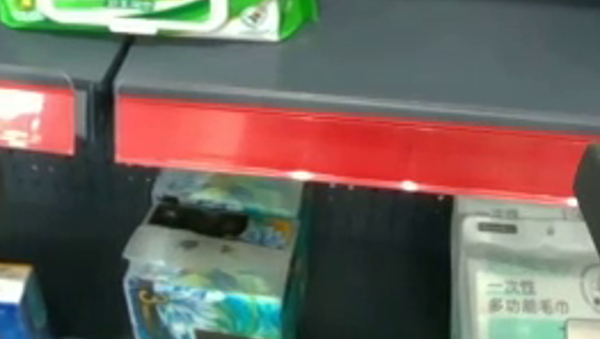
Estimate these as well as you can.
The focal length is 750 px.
Which object has the greater depth, the point at (188, 154) or the point at (214, 289)? Reply in plain English.
The point at (214, 289), I'd say.
Could you estimate how far the point at (90, 280) is from the camera? Reply in plain English.
It's about 771 millimeters away.
Work out how far the point at (163, 79) is from the camera's viewpoint. Reply in plain English.
Around 433 millimeters.
What depth does the camera see the point at (5, 326) at? Reply in plain English.
Estimated at 625 millimeters.
Tell me the distance from the camera to the point at (170, 37). Reply in plain English.
That's 473 millimeters.
